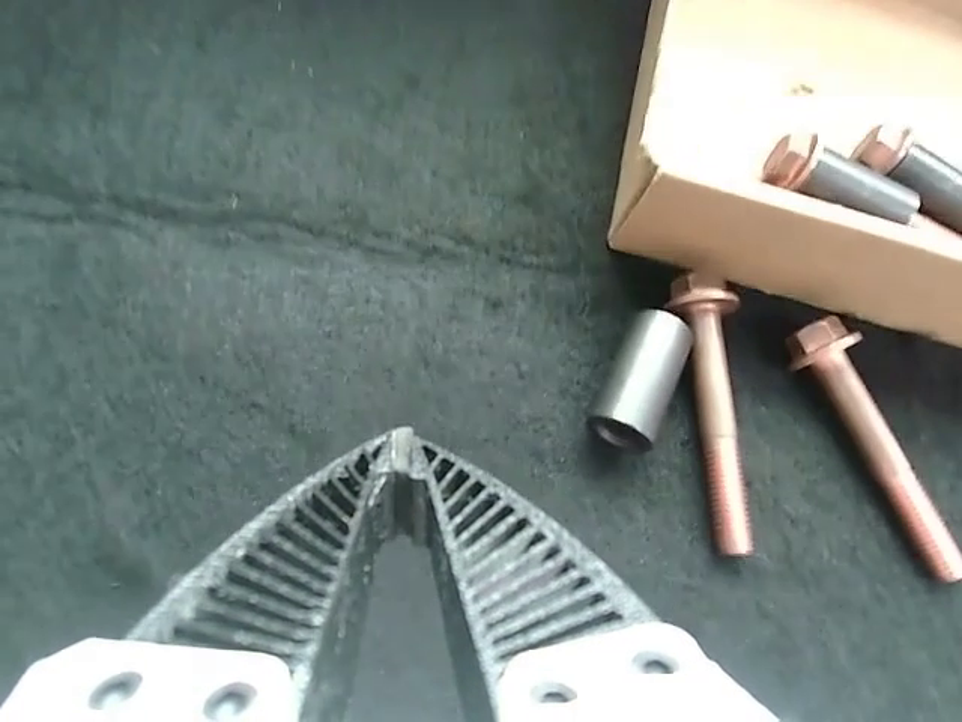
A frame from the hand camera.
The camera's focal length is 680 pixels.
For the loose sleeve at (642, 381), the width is 1.7 centimetres.
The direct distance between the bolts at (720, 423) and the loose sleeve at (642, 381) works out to 2.5 centimetres.
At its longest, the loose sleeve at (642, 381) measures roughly 3.9 centimetres.
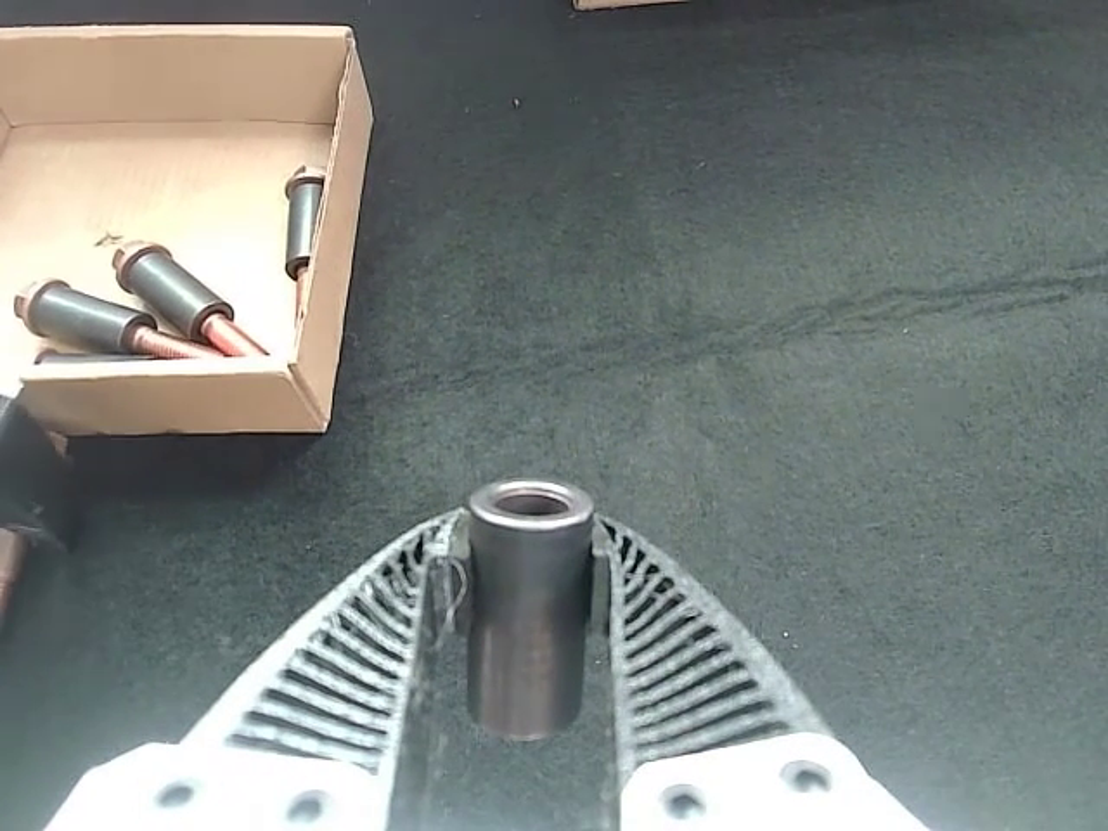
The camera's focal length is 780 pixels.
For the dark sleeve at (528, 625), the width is 1.8 centimetres.
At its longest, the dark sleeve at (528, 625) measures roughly 4.1 centimetres.
